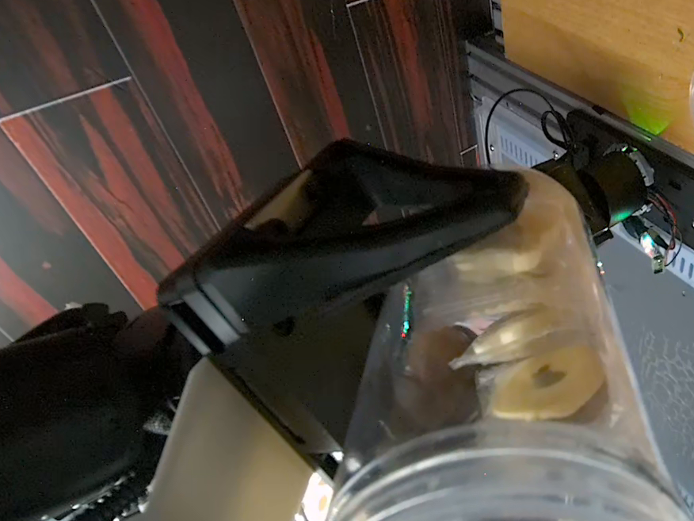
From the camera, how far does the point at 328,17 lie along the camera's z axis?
627 millimetres

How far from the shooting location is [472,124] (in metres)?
0.75

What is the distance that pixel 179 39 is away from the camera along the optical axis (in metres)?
0.59

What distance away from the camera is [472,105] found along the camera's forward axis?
0.74 meters

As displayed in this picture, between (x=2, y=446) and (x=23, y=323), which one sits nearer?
(x=2, y=446)

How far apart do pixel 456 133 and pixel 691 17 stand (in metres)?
0.41

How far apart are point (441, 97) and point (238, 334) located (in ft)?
2.06

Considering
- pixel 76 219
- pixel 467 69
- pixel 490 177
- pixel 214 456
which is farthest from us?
pixel 467 69

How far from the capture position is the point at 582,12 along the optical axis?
471 mm

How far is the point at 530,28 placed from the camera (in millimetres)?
556

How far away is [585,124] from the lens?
503 mm

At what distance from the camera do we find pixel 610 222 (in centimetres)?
45.3

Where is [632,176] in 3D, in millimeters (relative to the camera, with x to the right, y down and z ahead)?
(264, -75, 448)

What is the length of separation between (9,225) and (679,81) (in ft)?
2.09

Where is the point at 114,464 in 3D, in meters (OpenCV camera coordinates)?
(-0.074, 0.065, 0.209)

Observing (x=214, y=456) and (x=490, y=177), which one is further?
(x=214, y=456)

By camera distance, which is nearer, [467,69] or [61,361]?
[61,361]

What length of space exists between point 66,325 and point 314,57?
0.47m

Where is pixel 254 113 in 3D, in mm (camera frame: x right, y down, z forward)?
(-90, -151, 651)

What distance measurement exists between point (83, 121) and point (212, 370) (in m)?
0.50

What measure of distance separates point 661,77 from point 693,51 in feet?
0.13

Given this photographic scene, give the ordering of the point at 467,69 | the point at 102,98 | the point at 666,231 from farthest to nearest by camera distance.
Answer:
the point at 467,69 → the point at 102,98 → the point at 666,231

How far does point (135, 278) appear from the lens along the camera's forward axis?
701 millimetres
